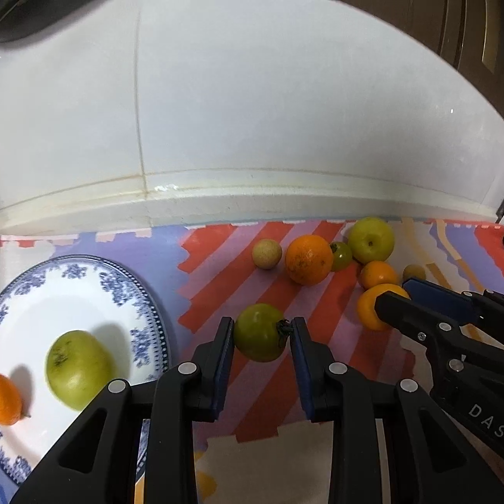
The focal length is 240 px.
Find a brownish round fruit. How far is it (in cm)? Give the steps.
Location: (265, 253)
Edge pixels: (267, 238), (267, 270)
Size in the image = 270 − 238 = 32 px
Real size ≈ 2.7 cm
Depth = focal length × real size ÷ size in the image = 240 × 2.7 ÷ 32 = 20.2 cm
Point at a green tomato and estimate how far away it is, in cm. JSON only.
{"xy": [259, 336], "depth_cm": 10.2}
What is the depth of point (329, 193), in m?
0.240
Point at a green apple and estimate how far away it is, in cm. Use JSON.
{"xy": [78, 368], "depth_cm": 8.8}
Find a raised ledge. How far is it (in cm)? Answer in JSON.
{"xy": [226, 194], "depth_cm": 21.4}
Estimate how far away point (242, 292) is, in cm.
19.0
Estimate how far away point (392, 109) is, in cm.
18.1
